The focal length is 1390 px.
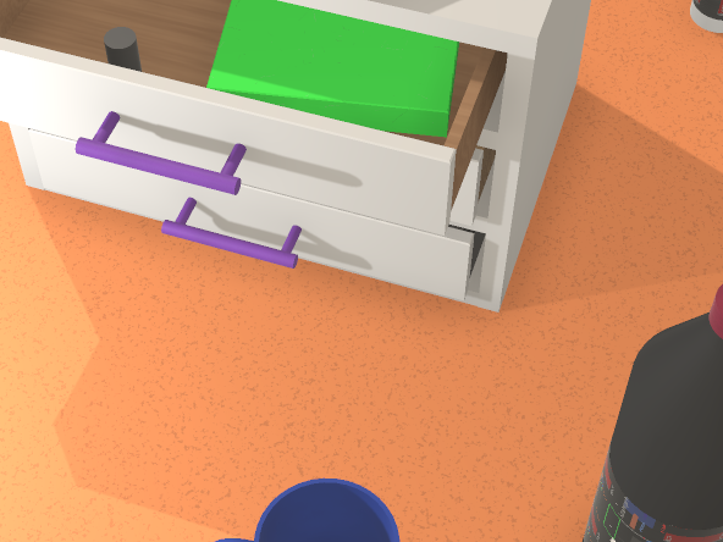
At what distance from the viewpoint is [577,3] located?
1025 mm

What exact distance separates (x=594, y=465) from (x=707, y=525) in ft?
0.677

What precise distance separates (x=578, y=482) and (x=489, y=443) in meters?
0.068

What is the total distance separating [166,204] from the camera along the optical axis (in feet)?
3.531

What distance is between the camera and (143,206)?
1.089m

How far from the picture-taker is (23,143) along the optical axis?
109.6 cm

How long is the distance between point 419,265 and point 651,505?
31.0 centimetres

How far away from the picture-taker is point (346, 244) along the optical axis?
1.041 metres

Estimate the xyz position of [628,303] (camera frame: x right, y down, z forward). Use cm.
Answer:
(20.5, 2.5, 107.0)

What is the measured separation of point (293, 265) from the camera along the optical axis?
1.024 metres

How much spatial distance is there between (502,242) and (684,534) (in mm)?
281

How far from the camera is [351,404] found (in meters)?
1.013

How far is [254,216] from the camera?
1.051 metres

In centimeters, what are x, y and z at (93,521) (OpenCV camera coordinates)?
(-18.5, 17.3, 95.4)
